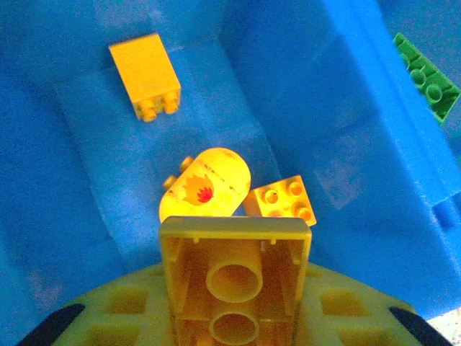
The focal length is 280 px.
The yellow brick located at (142, 64): how wide in meters? Use a full sentence. Answer: The real width of the yellow brick located at (142, 64) is roughly 0.032 m.
